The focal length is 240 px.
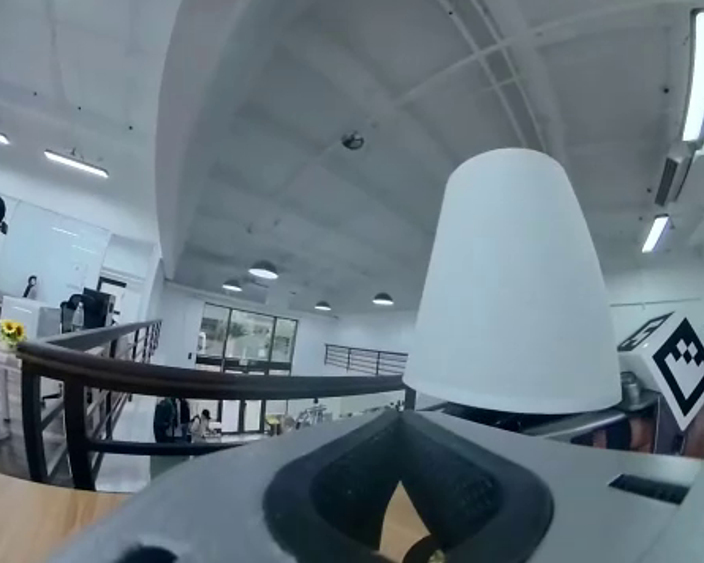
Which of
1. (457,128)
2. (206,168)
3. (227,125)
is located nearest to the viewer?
(457,128)

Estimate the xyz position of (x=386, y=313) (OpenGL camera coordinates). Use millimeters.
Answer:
(1010, -958, -6923)

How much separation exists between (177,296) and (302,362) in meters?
4.31

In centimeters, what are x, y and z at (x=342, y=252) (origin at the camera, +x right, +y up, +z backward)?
(-24.9, 74.5, -610.3)

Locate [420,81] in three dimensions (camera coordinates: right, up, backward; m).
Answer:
(0.608, 2.082, -1.998)

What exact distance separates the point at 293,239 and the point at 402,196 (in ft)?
9.38

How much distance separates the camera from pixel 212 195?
438.3 centimetres

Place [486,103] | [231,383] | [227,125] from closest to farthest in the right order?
[231,383], [486,103], [227,125]

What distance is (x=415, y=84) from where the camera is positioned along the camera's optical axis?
80.58 inches

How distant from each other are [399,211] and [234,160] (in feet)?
9.65

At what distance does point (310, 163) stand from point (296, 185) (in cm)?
64.8

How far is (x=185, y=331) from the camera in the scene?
6535 millimetres

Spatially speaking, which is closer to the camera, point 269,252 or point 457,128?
point 457,128

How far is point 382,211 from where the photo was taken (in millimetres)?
4434

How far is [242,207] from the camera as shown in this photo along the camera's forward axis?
471.0 centimetres

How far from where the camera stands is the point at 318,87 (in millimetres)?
2302

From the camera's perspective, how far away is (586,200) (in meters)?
2.62

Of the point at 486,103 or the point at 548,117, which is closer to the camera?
the point at 548,117

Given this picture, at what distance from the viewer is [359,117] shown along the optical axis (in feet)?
8.58

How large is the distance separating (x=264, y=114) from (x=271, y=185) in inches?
57.68

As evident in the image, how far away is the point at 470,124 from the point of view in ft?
7.59

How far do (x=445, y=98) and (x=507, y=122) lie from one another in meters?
0.79
